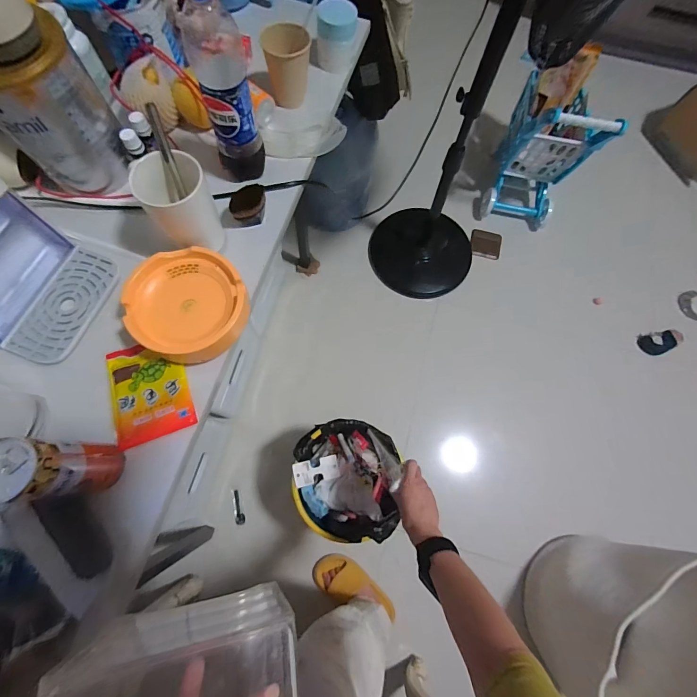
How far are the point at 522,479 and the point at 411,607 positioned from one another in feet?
2.74

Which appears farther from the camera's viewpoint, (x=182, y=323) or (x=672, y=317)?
(x=672, y=317)

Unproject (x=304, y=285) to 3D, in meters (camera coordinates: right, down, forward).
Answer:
(-0.157, -0.227, 1.249)

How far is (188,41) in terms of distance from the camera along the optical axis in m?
0.39

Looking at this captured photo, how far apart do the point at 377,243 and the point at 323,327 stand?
14.55 inches

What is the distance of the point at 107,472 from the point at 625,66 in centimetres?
204.5

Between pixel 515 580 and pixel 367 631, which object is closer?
pixel 367 631

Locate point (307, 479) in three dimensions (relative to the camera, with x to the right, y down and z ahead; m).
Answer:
(-0.096, 0.308, 0.816)

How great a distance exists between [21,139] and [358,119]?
772mm

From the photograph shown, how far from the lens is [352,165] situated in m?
1.02

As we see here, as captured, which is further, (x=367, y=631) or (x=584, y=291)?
(x=584, y=291)

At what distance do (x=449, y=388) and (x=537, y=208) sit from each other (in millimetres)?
879

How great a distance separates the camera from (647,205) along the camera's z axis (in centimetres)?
145.8

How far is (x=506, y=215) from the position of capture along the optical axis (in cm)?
133.1

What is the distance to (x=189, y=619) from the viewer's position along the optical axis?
28.0cm

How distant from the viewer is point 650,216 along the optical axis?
4.766ft

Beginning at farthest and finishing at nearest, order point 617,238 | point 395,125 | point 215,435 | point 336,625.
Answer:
point 617,238, point 395,125, point 215,435, point 336,625

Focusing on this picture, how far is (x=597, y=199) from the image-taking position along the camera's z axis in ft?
5.43

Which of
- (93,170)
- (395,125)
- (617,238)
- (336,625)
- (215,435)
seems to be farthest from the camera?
(617,238)

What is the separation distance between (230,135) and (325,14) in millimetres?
282

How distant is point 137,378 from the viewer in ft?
1.38

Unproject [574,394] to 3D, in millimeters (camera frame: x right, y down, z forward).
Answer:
(917, 185, 1409)

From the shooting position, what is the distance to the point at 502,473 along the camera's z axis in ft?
5.38
